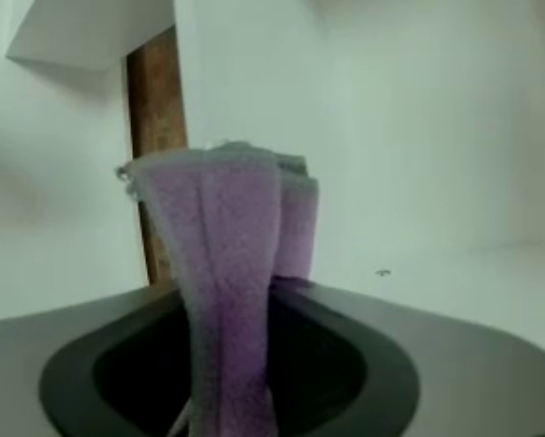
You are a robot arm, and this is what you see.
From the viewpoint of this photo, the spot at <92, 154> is 51 cm away.
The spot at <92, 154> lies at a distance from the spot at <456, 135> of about 63 cm.
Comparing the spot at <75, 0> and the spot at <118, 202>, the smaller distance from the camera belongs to the spot at <75, 0>.
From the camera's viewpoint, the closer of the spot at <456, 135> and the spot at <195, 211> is the spot at <195, 211>.
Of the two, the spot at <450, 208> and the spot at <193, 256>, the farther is the spot at <450, 208>.
